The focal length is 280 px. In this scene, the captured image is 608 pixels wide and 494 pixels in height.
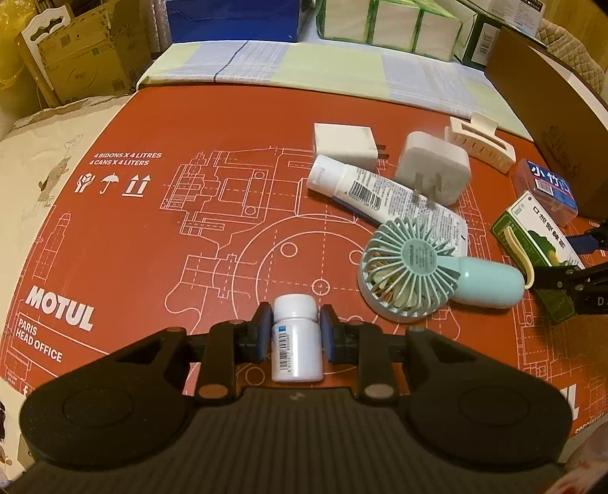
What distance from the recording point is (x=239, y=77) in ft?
1.001

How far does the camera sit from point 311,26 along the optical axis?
16.50 inches

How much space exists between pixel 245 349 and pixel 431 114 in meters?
0.333

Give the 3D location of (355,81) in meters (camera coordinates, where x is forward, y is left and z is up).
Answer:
(0.315, -0.073, 0.203)

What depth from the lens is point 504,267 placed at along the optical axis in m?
0.164

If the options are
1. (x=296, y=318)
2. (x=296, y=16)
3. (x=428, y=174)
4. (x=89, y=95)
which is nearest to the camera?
(x=296, y=318)

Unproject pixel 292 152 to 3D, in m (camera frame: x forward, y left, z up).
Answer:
(0.244, 0.005, 0.079)

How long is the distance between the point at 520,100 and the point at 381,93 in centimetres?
26.0

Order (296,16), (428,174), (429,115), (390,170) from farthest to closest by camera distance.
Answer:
(296,16) → (429,115) → (390,170) → (428,174)

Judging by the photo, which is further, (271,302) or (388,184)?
(388,184)

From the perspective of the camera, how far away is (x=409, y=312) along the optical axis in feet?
0.511

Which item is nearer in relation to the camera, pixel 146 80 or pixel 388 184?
pixel 388 184

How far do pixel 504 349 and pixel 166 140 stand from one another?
0.353 meters

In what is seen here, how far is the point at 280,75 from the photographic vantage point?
31.3 cm

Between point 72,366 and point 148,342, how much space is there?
13.5cm

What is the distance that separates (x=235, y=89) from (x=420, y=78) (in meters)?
0.265

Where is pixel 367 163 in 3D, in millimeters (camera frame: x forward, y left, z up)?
(218, -56, 63)

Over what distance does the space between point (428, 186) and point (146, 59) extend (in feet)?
4.183

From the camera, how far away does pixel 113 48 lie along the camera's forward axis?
2.184ft

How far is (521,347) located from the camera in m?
0.158

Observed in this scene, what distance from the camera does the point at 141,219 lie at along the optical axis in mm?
202

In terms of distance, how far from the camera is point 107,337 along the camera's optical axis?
0.507 ft

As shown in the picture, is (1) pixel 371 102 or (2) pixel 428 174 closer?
(2) pixel 428 174
